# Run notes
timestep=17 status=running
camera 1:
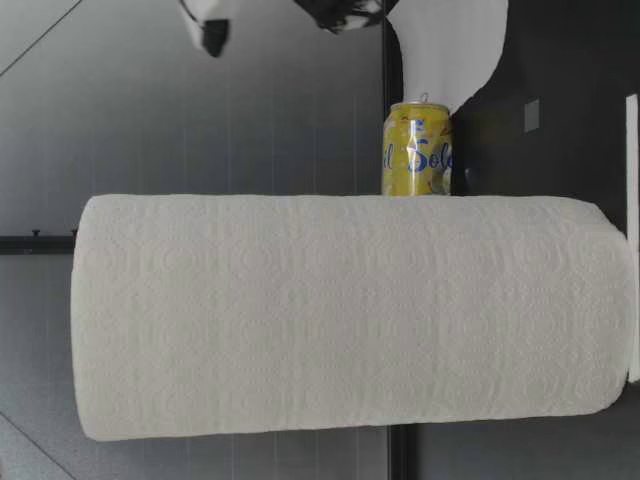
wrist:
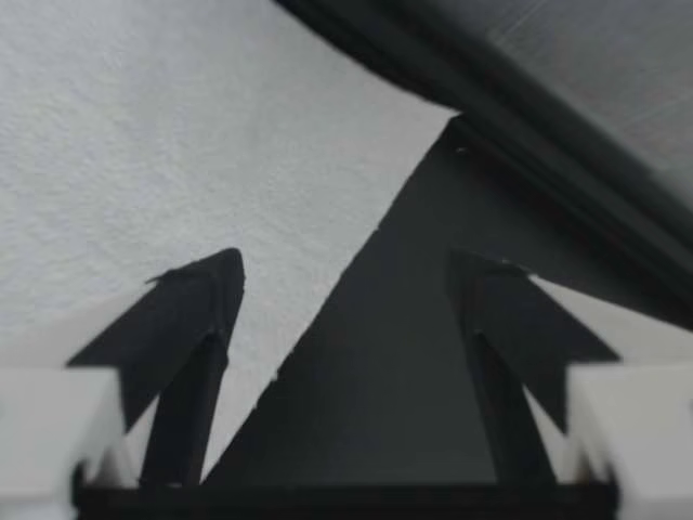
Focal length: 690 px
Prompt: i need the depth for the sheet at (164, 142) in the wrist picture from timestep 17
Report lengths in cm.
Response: 22.7 cm

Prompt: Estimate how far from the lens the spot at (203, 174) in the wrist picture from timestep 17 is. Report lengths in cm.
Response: 23.0 cm

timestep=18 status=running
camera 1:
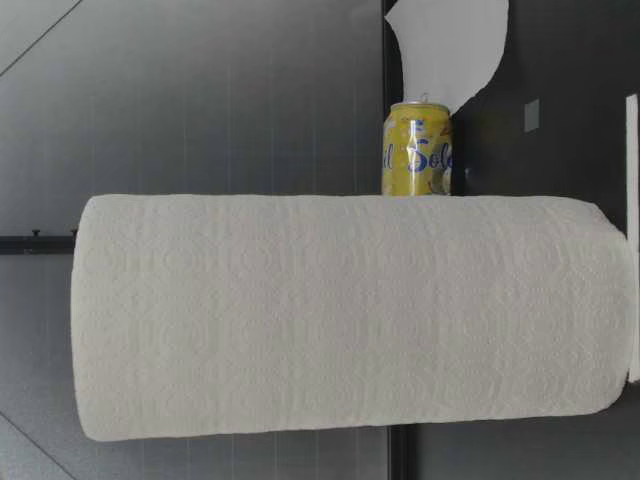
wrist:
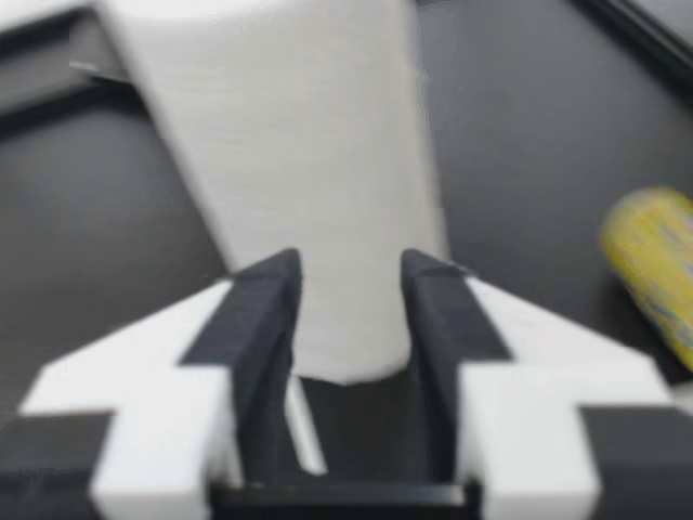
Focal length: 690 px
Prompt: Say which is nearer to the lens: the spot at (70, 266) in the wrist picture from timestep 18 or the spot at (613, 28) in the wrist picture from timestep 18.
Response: The spot at (70, 266) in the wrist picture from timestep 18

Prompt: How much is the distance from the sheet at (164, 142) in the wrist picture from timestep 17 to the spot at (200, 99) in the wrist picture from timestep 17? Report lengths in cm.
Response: 2.0 cm

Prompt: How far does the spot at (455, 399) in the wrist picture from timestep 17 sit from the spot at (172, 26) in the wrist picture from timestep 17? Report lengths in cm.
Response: 16.4 cm

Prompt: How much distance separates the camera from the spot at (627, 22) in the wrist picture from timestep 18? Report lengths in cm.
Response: 68.5 cm

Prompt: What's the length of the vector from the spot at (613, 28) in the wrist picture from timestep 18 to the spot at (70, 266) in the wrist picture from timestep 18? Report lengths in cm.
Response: 56.7 cm

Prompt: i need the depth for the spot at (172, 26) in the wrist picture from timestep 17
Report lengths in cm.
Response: 23.5 cm

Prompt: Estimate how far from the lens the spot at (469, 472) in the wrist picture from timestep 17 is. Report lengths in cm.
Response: 24.4 cm

